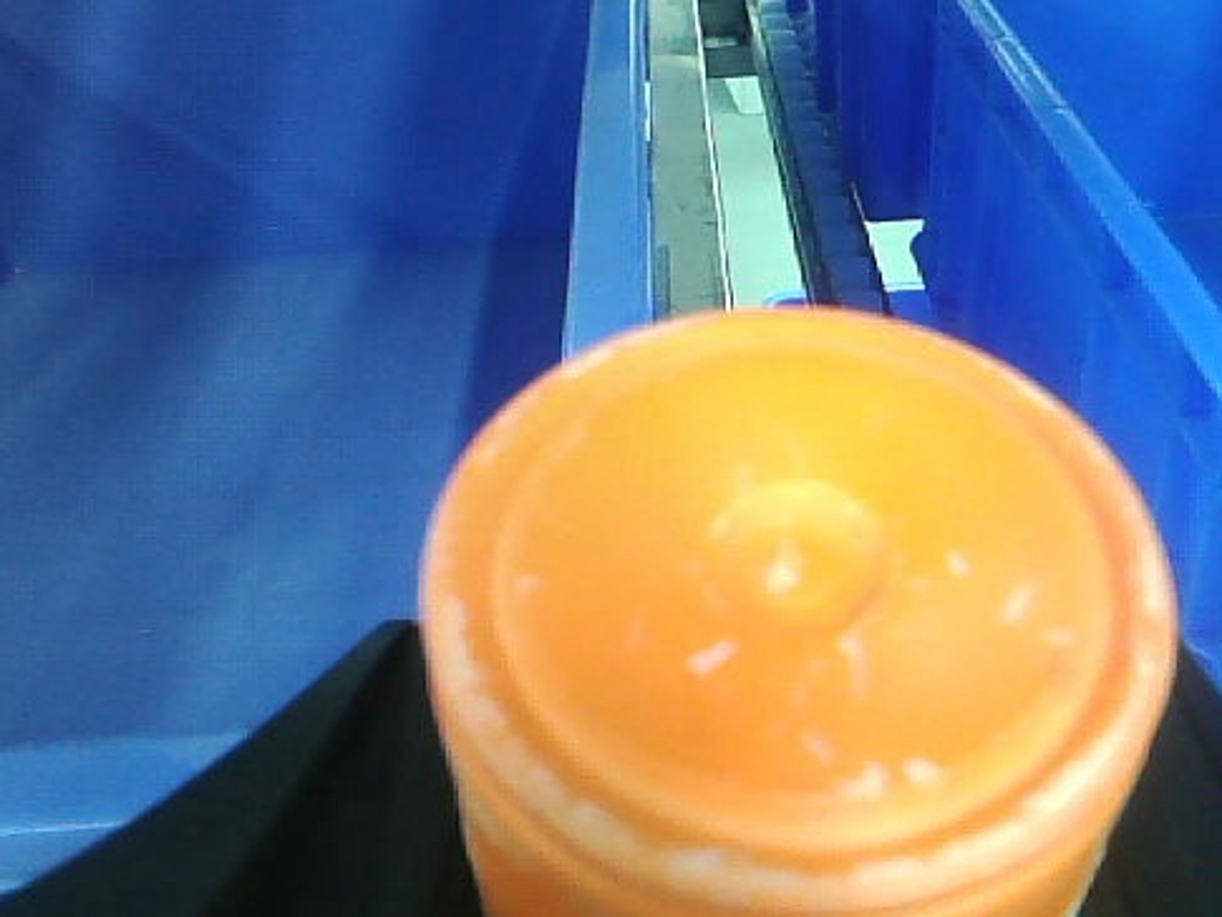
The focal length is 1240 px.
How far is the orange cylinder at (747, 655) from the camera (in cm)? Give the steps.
Physical span ≈ 4.9 cm
Endpoints: (427, 655), (1175, 655)
Span in the image = 1175 − 427 = 748 px
Distance = focal length × physical span ÷ span in the image = 1240 × 4.9 ÷ 748 = 8.1 cm
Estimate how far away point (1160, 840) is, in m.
0.085
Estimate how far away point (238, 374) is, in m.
0.547
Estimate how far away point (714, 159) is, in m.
0.686
